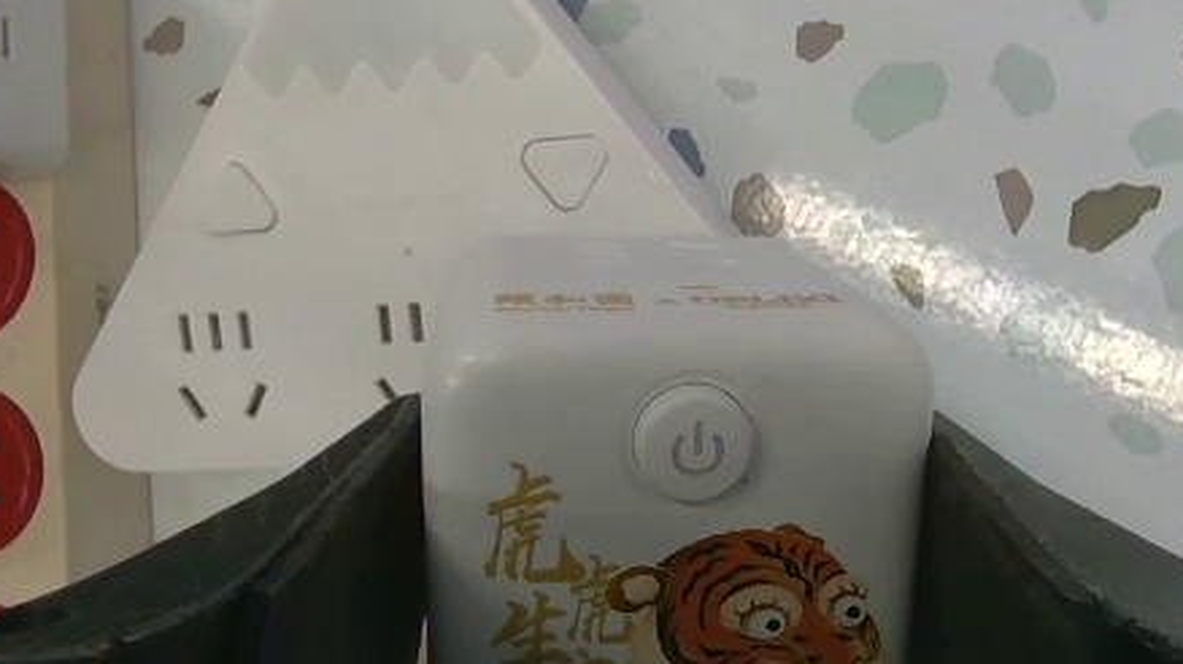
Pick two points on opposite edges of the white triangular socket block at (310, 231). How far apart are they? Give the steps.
Physical span ≈ 12.8 cm
Edges: (77, 419), (567, 25)
Apparent span = √((567 - 77)² + (419 - 25)²) = 629 px
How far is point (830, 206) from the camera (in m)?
0.229
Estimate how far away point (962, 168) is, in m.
0.226
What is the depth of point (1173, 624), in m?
0.070
